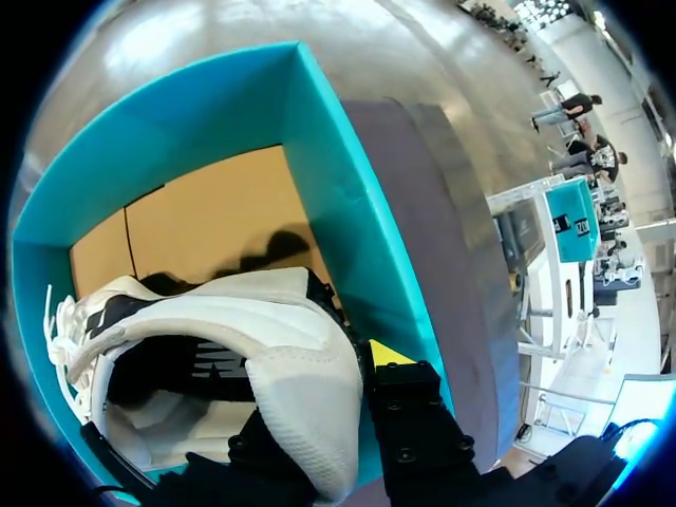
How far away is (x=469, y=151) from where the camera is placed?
1.510m

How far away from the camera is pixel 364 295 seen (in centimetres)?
16.2

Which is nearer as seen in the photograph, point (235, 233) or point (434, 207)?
point (235, 233)

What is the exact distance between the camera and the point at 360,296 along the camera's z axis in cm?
17.0

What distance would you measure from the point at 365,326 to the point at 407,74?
2.098 metres

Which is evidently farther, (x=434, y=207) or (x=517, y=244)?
(x=517, y=244)

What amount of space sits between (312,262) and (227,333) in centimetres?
16.0

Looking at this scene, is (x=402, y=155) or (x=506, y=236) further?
(x=506, y=236)

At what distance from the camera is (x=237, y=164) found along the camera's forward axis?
201 mm

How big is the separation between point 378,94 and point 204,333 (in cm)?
170.5

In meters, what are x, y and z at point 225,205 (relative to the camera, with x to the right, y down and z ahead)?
(-0.131, -0.056, 0.197)

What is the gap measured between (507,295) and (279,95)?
465 mm

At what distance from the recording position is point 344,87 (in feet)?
3.825

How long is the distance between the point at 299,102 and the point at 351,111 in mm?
167

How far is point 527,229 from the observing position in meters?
0.846

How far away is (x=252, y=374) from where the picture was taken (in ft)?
0.198

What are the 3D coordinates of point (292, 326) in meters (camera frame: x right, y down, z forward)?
(-0.023, 0.025, 0.079)

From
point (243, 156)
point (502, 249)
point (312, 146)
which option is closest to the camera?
point (312, 146)

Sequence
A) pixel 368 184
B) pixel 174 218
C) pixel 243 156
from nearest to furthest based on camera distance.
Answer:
pixel 368 184, pixel 174 218, pixel 243 156

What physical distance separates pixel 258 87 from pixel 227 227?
0.450 feet

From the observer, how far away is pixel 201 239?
18.7cm

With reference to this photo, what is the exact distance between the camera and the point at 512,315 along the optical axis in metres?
0.357

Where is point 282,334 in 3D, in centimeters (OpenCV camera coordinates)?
(-2.5, 2.7, 7.4)
